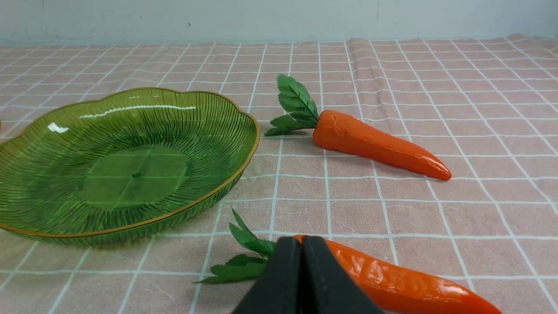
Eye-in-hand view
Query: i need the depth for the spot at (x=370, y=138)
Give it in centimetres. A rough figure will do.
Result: That's 40 cm.
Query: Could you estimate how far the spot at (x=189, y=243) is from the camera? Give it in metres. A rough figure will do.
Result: Around 0.32 m.
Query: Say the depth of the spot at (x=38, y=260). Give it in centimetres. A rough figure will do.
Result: Estimated at 31 cm.
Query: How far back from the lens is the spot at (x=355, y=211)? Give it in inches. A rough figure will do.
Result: Somewhere near 14 in.
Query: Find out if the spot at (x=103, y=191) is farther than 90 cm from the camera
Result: Nope.
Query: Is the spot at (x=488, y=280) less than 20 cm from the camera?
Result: Nope.
